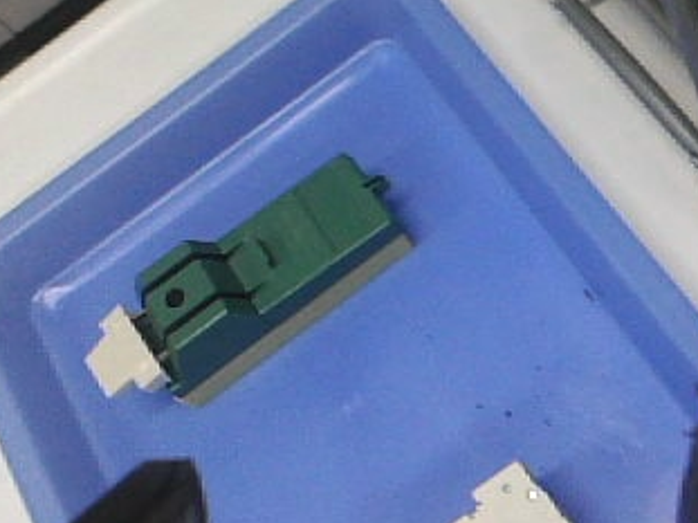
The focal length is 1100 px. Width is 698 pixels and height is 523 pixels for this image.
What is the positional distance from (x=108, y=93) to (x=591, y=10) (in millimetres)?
243

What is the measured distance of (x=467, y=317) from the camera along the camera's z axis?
446 mm

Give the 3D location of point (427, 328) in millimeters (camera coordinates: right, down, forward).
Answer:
(32, 28, 450)

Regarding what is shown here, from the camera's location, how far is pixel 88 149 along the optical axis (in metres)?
0.557

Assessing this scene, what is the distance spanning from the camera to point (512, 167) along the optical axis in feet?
1.484

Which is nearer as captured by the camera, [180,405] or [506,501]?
[506,501]

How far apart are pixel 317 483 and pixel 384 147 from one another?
0.496 feet

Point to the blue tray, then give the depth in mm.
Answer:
[14,322], 515 mm

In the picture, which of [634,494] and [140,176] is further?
[140,176]

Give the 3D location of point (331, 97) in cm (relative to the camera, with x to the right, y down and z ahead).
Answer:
(-0.8, -7.6, 51.4)

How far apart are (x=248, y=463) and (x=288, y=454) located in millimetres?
18

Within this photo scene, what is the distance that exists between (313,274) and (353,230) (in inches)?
0.96

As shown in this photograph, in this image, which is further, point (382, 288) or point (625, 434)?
point (382, 288)

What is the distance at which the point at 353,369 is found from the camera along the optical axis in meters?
0.456

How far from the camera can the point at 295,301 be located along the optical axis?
1.477 ft

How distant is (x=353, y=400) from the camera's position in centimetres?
45.1

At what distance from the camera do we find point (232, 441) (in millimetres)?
466

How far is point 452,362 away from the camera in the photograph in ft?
1.449
